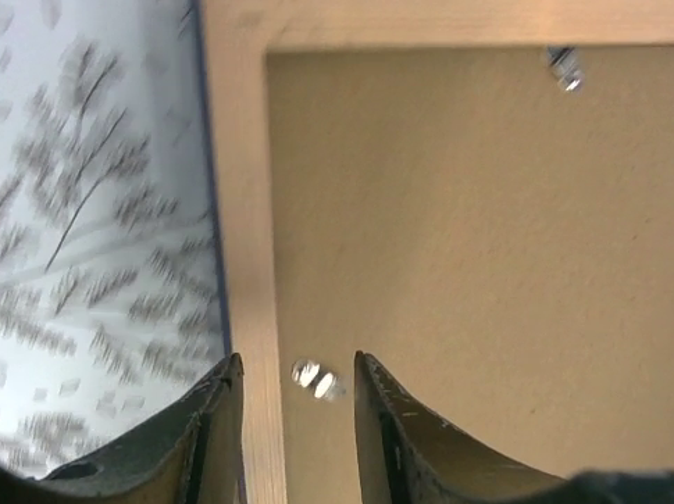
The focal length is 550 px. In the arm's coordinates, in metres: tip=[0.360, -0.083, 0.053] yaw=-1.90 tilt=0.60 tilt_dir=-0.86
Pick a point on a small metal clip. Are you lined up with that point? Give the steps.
Small metal clip: pixel (563, 57)
Going straight down, the gripper lands at: (266, 327)
Gap right in the picture ~ 0.107 m
Gap up in the picture ~ 0.083 m
Picture right, in the arm's axes = (cos(yaw), sin(yaw)) = (cos(-1.90), sin(-1.90)) = (-0.323, -0.946)
Picture up, in the arm's axes = (-sin(yaw), cos(yaw)) = (0.946, -0.323)
Move = gap right * picture right + gap up * picture up = 0.107 * (-0.323, -0.946) + 0.083 * (0.946, -0.323) = (0.044, -0.128) m
New position = tip + move = (0.360, -0.083) + (0.044, -0.128) = (0.404, -0.211) m
Length of the move = sqrt(0.044**2 + (-0.128)**2) = 0.135 m
Lined up (within 0.02 m)? 0.135 >= 0.02, so no
